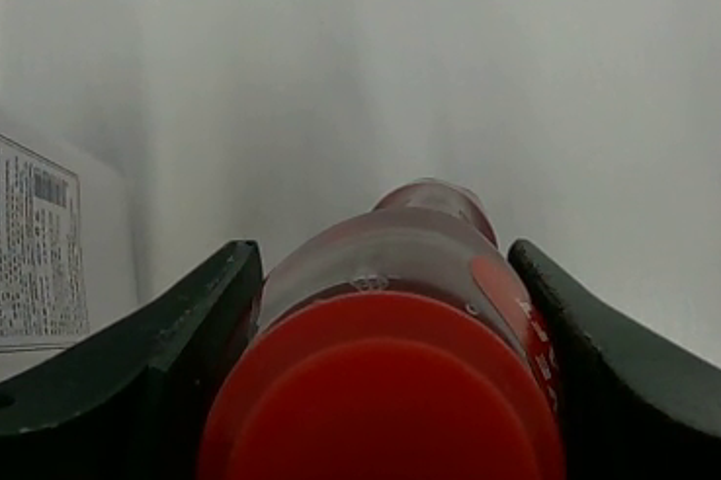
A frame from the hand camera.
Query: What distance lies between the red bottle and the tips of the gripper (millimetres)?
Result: 83 mm.
